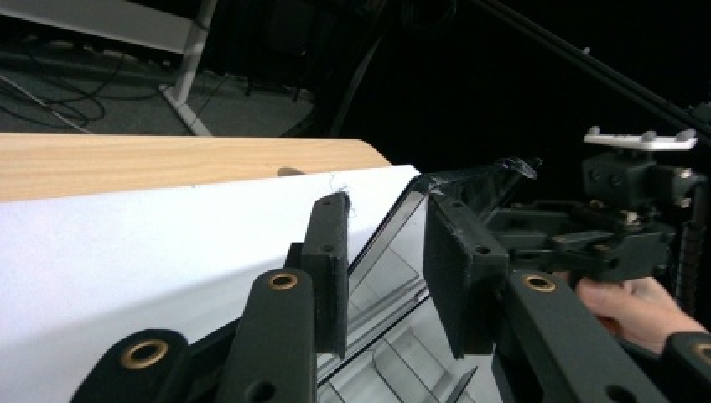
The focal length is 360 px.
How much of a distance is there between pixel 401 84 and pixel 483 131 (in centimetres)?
37.0

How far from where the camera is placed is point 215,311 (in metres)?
0.225

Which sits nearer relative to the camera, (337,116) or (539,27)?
(539,27)

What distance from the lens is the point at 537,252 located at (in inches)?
8.47

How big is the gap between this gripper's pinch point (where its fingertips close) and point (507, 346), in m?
0.051

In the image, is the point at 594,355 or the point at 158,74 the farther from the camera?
the point at 158,74

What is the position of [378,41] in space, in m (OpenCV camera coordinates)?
(0.094, -0.620, 1.407)

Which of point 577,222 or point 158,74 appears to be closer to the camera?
point 577,222

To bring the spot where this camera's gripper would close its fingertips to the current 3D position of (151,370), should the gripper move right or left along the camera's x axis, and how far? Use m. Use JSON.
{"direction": "left", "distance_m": 0.039}

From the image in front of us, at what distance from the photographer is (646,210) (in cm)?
23.5

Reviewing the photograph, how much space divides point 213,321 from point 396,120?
128.4cm

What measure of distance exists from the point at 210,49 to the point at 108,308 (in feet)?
7.401

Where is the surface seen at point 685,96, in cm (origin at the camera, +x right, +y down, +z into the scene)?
(86.3, -27.1, 94.0)

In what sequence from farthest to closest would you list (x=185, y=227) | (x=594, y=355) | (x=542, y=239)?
1. (x=185, y=227)
2. (x=542, y=239)
3. (x=594, y=355)

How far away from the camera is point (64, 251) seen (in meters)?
0.205

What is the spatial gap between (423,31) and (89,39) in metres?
1.531

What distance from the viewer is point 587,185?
0.273 m

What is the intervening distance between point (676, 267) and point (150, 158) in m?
0.422

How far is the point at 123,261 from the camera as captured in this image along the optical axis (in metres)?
0.219

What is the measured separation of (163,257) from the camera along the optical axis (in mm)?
235

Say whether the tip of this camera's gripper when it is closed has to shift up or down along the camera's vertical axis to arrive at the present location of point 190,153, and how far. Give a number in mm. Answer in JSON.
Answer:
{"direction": "up", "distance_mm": 55}

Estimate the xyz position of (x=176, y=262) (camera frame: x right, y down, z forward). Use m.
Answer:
(-0.116, 0.041, 0.238)

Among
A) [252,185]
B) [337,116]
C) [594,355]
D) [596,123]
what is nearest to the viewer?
[594,355]

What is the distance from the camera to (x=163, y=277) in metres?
0.224

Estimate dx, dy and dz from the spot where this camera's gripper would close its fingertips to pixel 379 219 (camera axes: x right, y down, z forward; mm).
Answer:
(20, 15, 312)

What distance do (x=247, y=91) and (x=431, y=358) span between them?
229.7cm

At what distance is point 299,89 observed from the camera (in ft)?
9.019
